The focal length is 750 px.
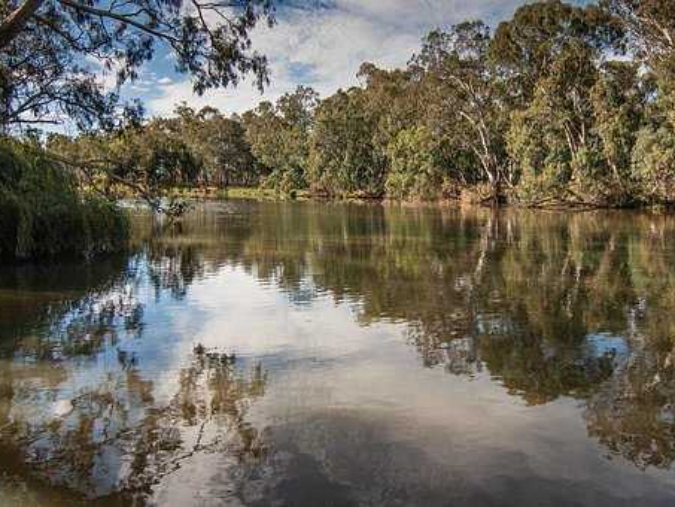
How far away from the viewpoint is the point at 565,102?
161 ft

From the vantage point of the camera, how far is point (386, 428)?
649 centimetres

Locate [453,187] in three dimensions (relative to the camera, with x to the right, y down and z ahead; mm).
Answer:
(10045, -5727, 64016)

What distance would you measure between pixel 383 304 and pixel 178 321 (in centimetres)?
354

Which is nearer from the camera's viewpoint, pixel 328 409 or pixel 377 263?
pixel 328 409

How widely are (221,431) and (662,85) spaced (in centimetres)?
4579

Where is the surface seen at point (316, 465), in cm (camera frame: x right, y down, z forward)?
(-16, 160, 564)

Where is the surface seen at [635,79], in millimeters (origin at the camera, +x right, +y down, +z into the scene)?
(20585, -11994, 50695)

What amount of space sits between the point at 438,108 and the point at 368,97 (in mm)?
16981

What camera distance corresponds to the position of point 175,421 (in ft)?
21.9

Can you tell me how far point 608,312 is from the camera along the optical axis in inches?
470

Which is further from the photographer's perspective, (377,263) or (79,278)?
(377,263)

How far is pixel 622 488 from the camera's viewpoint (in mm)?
5199

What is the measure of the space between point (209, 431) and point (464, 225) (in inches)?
1116

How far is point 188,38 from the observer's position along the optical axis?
15.4 m

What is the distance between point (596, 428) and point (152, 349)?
5.56m

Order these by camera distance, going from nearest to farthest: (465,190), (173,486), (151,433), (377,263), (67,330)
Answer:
(173,486) < (151,433) < (67,330) < (377,263) < (465,190)

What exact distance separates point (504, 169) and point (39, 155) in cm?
4810

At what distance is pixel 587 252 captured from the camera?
21.2 m

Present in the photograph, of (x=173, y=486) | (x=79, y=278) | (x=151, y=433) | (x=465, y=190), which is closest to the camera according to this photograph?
(x=173, y=486)

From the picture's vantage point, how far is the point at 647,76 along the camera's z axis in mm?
50876

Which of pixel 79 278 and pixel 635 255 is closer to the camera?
pixel 79 278

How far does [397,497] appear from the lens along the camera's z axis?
201 inches
